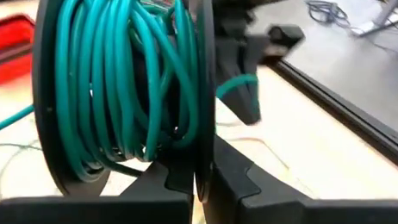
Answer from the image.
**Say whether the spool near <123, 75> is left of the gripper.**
Yes

